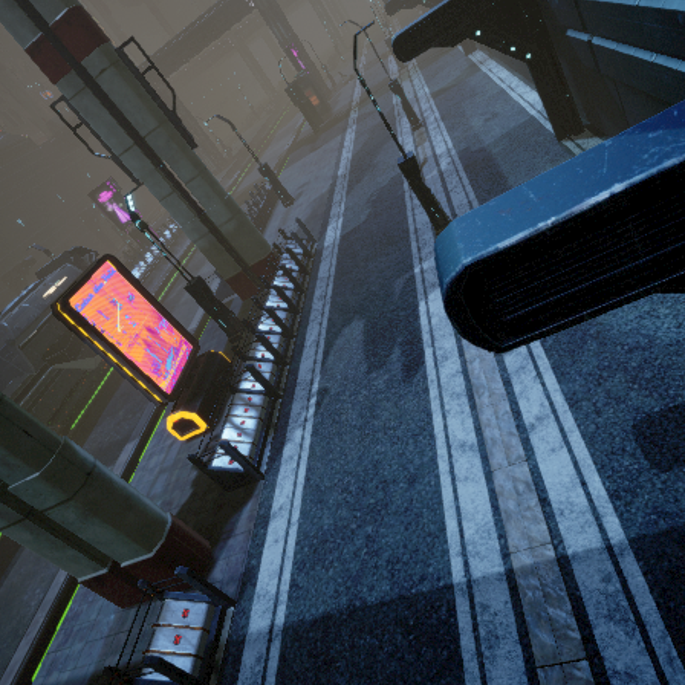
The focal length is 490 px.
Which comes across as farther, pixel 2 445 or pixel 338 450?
pixel 338 450

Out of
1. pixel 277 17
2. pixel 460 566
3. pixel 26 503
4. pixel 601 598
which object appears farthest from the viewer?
pixel 277 17

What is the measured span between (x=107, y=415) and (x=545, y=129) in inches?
795

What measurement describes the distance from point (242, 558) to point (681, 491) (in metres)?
7.07

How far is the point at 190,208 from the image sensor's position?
1641 cm

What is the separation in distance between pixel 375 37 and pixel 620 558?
3006 inches

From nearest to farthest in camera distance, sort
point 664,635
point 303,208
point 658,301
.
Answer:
point 664,635, point 658,301, point 303,208

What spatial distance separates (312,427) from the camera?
10.9 m

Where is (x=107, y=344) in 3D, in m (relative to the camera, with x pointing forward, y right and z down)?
(11.59, -5.49, -0.01)

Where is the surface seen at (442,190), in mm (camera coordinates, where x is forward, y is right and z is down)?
(15781, 3337, -5113)

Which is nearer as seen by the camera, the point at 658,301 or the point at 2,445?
the point at 2,445

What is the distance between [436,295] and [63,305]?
853cm

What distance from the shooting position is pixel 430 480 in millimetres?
8163

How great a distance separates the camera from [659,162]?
231 cm

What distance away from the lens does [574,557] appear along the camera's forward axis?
6.22 meters

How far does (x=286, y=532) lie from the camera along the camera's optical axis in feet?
30.1

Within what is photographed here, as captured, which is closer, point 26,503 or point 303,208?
point 26,503

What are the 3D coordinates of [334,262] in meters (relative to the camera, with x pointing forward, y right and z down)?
(16.64, -0.28, -2.83)

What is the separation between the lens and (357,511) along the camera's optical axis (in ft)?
28.2

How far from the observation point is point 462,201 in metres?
14.5

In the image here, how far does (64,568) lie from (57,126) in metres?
58.4

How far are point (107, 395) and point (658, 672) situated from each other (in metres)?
22.9

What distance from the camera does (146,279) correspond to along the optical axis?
1269 inches
